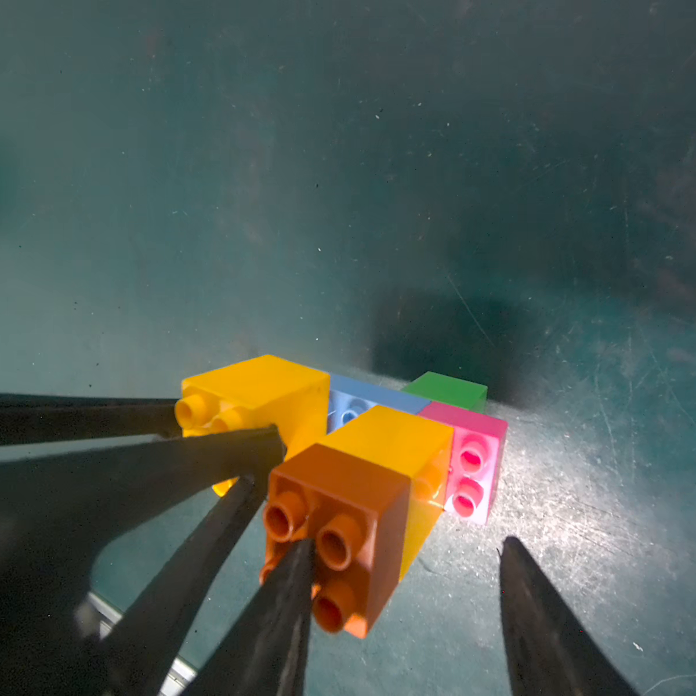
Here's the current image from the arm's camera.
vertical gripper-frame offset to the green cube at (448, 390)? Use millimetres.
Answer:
Up: 2 millimetres.
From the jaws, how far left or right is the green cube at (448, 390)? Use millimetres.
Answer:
Right: 20 millimetres.
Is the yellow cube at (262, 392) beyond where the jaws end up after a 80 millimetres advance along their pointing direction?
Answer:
No.
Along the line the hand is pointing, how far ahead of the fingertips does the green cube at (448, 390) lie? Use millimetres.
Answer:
71 millimetres.
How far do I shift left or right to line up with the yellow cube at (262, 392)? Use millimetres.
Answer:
Left: 42 millimetres.
